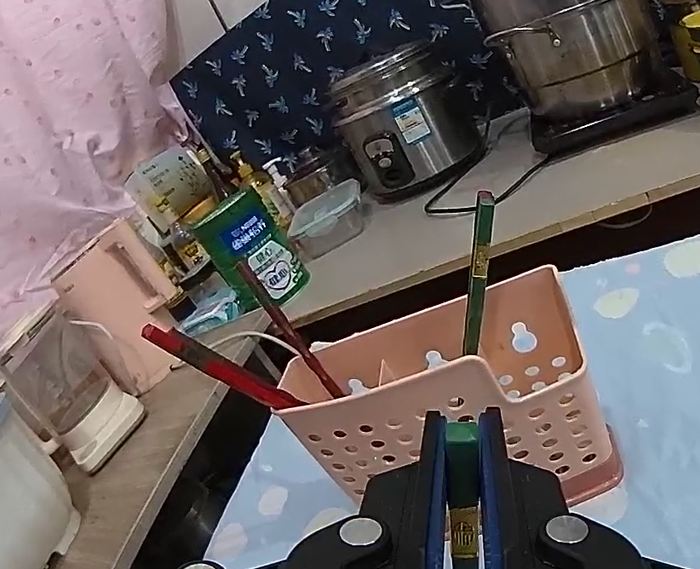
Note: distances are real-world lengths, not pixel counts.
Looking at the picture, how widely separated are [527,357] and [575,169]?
0.487 metres

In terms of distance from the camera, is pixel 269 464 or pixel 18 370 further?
pixel 18 370

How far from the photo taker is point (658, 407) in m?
0.324

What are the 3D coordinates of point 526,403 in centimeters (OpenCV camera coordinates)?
(9.5, 6.5, 27.2)

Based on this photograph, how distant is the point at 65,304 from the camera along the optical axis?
759 mm

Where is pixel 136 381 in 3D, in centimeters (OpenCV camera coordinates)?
(-34.9, 14.9, 79.3)

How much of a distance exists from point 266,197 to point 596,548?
1.151 metres

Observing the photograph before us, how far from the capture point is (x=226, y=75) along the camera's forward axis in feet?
4.125

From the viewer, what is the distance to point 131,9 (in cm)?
113.5

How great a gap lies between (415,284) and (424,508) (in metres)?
0.620

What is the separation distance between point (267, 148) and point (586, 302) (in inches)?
42.03

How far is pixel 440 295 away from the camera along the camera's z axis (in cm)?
71.2

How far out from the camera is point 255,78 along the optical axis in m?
1.247

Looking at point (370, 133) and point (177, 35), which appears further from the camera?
point (177, 35)

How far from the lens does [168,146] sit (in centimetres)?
132.5

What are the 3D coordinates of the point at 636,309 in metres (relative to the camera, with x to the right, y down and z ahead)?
(0.255, 0.022, 0.423)

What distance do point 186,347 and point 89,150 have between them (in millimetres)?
1013

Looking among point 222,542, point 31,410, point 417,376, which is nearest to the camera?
point 417,376

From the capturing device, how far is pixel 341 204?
936 millimetres

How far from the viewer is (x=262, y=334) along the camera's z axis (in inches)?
29.44

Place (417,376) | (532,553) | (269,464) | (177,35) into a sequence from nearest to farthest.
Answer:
(532,553), (417,376), (269,464), (177,35)

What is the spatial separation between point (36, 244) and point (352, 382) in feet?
2.689
